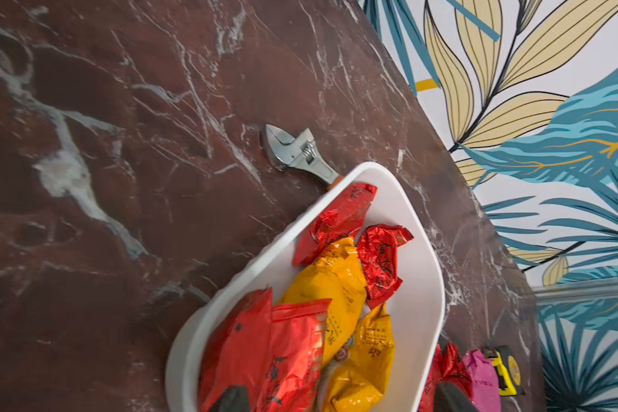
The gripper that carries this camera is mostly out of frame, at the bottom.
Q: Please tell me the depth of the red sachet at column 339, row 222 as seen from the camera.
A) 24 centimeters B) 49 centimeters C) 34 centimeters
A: A
